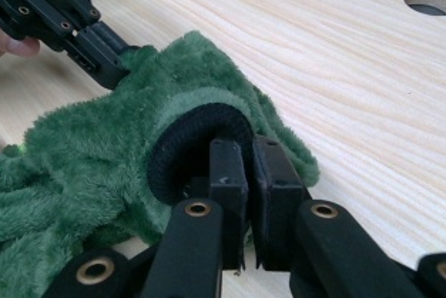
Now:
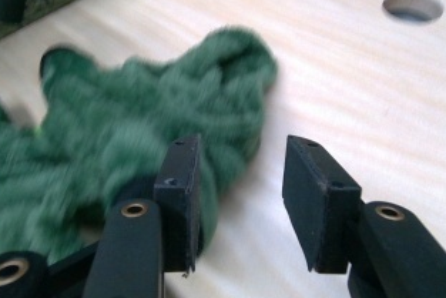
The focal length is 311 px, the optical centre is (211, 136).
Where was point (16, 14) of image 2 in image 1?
moved
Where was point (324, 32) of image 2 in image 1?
[347, 20]
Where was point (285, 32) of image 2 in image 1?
[310, 19]
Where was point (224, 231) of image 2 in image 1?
hidden
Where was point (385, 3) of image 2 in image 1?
out of view
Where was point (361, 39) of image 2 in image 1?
[383, 28]
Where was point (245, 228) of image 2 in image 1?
hidden
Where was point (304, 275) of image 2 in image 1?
hidden
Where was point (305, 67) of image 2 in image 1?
[330, 52]
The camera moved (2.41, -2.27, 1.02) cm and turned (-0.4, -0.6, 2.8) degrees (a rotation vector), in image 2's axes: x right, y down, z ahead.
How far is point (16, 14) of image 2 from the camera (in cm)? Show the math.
In image 1: it moved, so can't triangulate
Estimated depth ≈ 18.0 cm
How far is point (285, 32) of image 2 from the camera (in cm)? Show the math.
In image 1: (310, 19)
Lens distortion: small
Without the rotation = (310, 19) rotated by (0.4, 0.6, -2.8) degrees = (308, 11)
Parallax in x = 308 - 285 = 23 px
Pixels from centre = 308 - 211 = 97 px
Depth = (focal length × move right - pixels from centre × move ahead) / parallax = (311 × 2.41 - 97 × 1.02) / 23 = (749.51 - 98.94) / 23 = 650.57 / 23 = 28.3 cm
